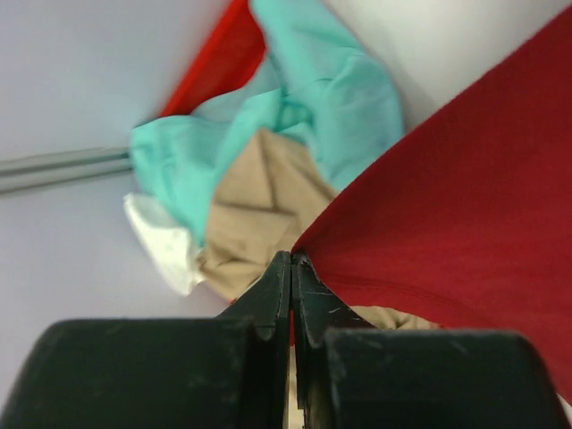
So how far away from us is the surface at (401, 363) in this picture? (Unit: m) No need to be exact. 0.03 m.
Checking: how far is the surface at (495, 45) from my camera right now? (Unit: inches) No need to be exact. 11 in.
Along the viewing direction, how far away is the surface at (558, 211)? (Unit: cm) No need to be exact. 18 cm.
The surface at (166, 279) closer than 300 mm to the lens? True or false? False.
